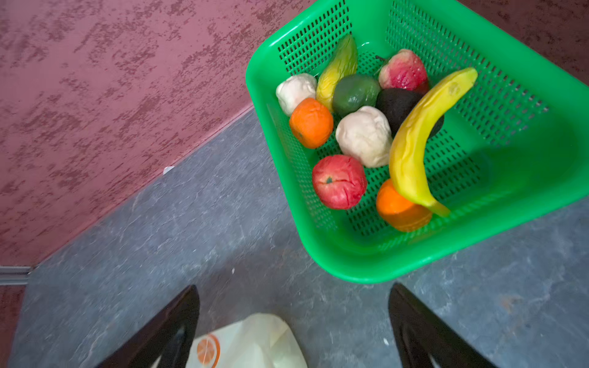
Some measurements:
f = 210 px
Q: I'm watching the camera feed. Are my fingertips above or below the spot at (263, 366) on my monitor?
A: above
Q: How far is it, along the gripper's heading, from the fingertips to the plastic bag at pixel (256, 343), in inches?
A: 4
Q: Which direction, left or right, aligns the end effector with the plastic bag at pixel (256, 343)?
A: left
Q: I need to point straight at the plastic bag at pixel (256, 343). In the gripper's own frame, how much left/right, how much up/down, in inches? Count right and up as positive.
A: [-2, -9]
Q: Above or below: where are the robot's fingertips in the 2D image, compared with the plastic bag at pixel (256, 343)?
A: above
